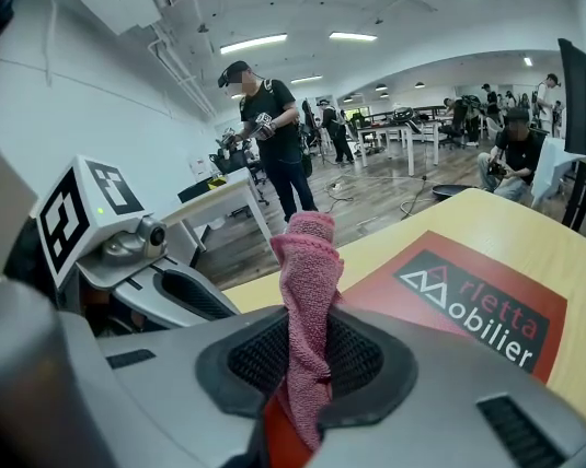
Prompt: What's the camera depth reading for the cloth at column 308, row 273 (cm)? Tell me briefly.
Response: It's about 9.2 centimeters away.

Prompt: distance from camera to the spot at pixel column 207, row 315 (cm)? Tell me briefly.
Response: It's about 12.3 centimeters away.

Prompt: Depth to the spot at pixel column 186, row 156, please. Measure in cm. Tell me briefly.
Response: The depth is 270.4 centimeters.

